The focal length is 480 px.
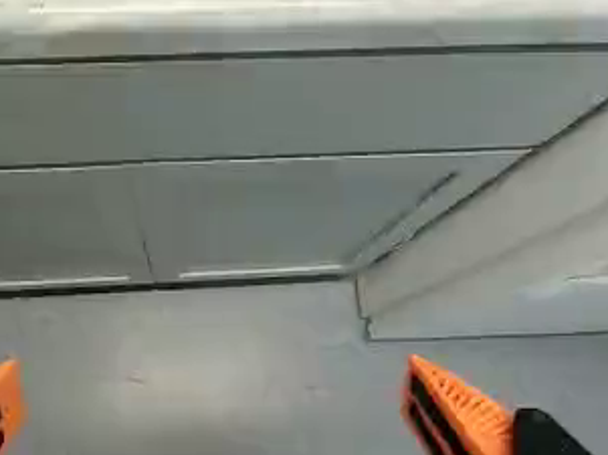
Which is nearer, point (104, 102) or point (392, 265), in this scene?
point (104, 102)

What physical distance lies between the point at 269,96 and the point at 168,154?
0.407ft

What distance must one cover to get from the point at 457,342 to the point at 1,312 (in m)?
1.004

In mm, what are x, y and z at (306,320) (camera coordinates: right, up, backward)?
(0, -202, -1063)

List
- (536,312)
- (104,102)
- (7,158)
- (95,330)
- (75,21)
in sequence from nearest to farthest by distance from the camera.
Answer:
(75,21) < (104,102) < (7,158) < (536,312) < (95,330)

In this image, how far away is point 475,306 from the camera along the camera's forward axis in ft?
2.409

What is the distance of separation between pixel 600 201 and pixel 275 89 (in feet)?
1.061

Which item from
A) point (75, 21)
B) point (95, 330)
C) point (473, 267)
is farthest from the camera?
point (95, 330)

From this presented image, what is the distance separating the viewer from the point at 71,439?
860mm

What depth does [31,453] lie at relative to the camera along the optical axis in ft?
2.729

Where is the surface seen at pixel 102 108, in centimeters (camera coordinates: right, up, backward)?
(-16.5, 9.8, -37.7)

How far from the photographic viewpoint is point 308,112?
43.6cm

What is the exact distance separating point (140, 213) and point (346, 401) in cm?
64.8

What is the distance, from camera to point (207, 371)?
972 millimetres

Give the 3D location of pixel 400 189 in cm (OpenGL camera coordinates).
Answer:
(11.4, 4.7, -64.0)

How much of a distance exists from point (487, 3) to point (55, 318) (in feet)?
2.993

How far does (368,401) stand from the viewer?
104.0cm

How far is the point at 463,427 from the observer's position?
14.4 centimetres

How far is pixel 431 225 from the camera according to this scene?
0.773 metres

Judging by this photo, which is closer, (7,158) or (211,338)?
(7,158)

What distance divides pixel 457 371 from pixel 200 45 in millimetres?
1011

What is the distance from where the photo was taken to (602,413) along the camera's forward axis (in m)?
1.194

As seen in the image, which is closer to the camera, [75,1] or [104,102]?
[75,1]
